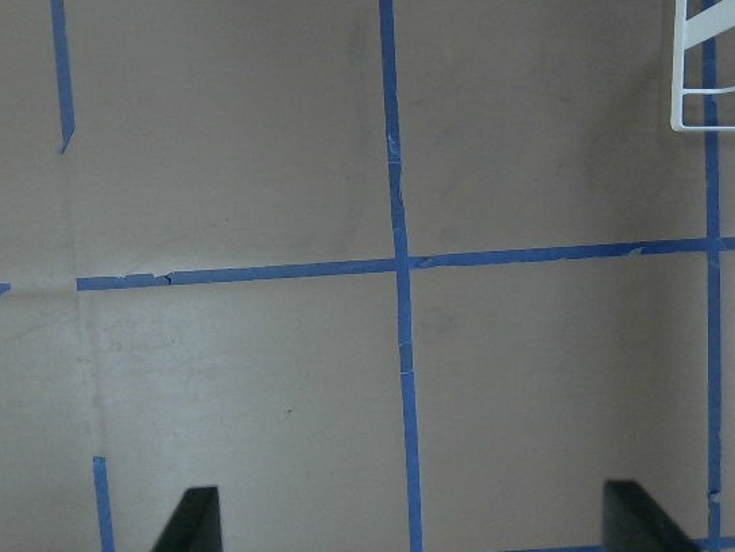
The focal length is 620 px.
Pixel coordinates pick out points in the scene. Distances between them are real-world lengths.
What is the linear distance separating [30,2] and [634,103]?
45.5 centimetres

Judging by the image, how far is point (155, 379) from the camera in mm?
484

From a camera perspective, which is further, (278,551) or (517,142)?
(278,551)

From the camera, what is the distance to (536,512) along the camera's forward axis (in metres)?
0.49

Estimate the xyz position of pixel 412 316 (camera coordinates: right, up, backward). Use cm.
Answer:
(3.4, -3.1, -47.9)

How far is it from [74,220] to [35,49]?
13.0 centimetres

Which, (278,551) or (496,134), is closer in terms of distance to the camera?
(496,134)

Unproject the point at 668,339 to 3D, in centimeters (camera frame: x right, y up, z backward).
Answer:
(23.1, -4.9, -48.1)

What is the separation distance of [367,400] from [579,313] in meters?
0.18

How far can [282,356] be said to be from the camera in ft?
1.58

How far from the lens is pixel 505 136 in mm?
465

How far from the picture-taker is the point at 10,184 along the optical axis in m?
0.47

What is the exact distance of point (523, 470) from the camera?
491 millimetres

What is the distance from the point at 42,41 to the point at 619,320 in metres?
0.48

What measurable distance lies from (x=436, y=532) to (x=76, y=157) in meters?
0.40

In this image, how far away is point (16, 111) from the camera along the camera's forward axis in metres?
0.46

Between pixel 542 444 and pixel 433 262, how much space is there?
167mm

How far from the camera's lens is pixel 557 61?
0.46 m

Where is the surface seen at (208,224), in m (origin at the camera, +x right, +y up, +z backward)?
(-0.121, 0.039, -0.472)

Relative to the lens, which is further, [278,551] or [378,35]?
[278,551]

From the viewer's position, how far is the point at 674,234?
473 millimetres
